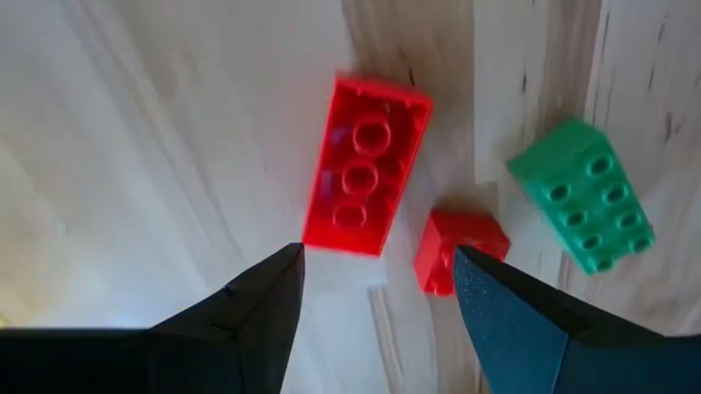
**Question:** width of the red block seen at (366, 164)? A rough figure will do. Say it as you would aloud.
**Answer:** three centimetres

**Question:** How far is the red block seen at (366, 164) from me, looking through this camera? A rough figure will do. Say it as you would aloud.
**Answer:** twelve centimetres

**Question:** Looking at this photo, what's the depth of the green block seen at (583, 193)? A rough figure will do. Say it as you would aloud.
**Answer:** thirteen centimetres

